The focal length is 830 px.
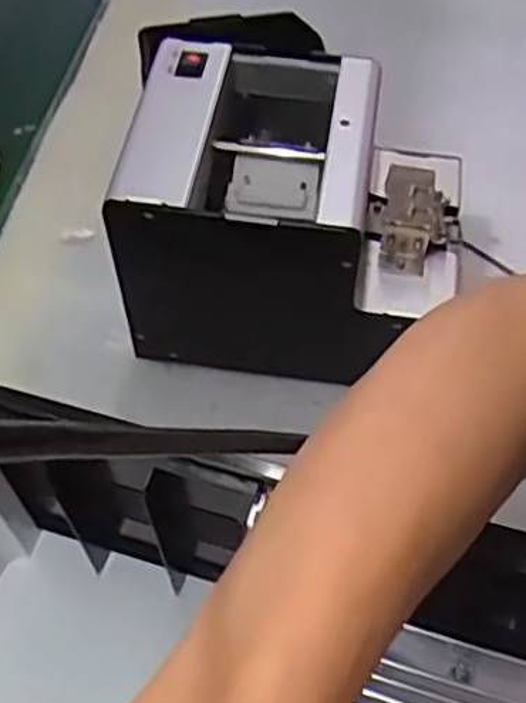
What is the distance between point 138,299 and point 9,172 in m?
0.23

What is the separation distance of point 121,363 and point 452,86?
429mm

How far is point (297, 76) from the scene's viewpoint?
1.482 feet

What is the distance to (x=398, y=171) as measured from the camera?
1.482ft

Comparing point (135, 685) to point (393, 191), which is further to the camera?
point (393, 191)

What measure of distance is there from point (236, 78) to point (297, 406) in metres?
0.19

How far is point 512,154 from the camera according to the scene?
768 mm

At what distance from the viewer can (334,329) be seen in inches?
17.69

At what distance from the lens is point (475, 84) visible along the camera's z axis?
737 millimetres

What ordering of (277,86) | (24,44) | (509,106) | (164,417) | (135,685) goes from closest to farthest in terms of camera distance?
(135,685) < (277,86) < (164,417) < (509,106) < (24,44)

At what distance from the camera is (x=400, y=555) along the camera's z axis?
0.677 ft

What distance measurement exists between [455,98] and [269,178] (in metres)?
0.40

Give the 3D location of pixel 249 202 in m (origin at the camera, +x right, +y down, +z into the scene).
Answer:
(-0.007, -0.077, 0.430)

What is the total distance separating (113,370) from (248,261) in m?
0.15

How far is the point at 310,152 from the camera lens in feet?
1.39

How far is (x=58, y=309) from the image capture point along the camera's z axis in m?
0.53

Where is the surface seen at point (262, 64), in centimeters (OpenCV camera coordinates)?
(0.0, -15.7, 44.8)

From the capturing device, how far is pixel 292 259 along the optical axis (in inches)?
15.90

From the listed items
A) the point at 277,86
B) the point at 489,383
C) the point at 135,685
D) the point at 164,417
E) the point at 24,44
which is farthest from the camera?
the point at 24,44

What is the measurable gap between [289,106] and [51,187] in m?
0.19

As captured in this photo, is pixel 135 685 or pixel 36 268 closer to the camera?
pixel 135 685

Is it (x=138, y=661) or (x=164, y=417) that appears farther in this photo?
(x=164, y=417)

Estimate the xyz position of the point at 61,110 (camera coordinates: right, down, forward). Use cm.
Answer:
(-15.2, -18.2, 62.0)
